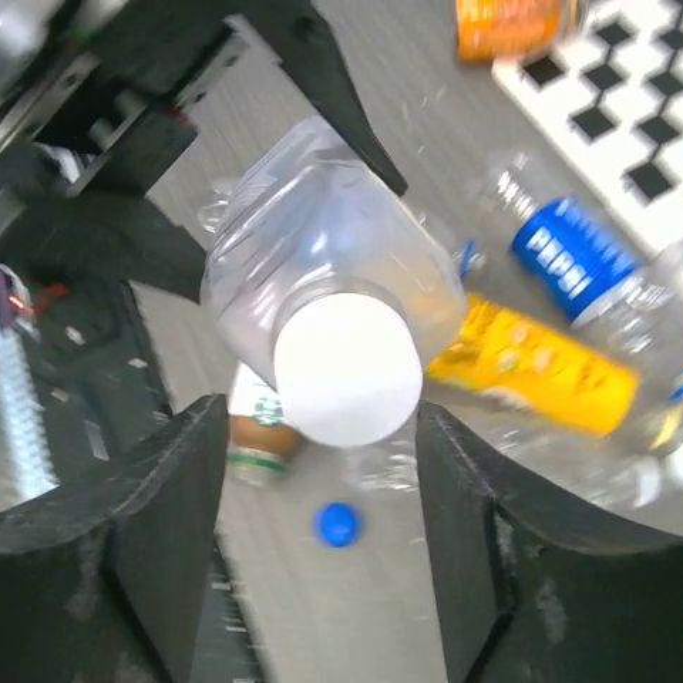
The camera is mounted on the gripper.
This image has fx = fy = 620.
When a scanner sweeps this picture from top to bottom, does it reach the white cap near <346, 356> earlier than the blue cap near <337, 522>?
Yes.
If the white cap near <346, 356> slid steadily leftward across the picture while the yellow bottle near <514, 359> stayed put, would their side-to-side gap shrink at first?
No.
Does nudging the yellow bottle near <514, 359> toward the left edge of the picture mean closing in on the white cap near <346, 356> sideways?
Yes.
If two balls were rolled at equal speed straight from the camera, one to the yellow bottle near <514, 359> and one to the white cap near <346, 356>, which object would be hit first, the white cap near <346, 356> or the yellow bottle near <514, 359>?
The white cap.
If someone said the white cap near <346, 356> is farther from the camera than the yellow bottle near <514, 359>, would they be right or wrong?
Wrong.
